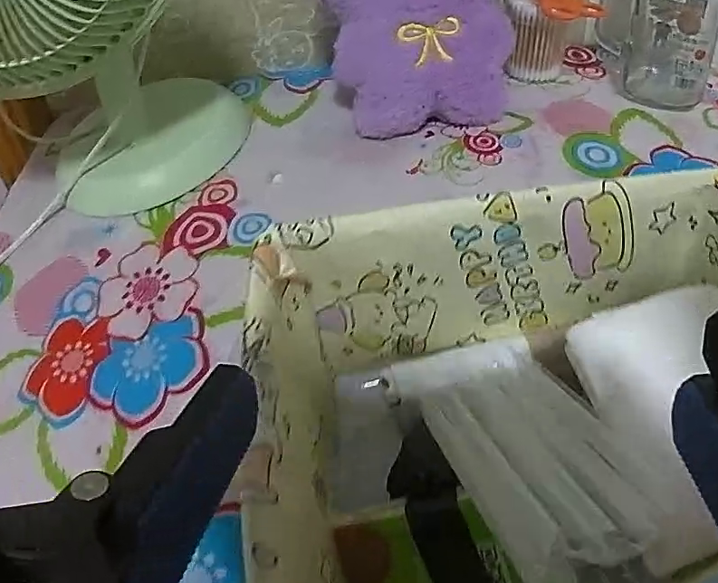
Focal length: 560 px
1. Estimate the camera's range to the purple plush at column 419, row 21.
34.9 cm
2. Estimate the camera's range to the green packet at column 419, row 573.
16.1 cm
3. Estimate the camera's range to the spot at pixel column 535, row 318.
23.5 cm
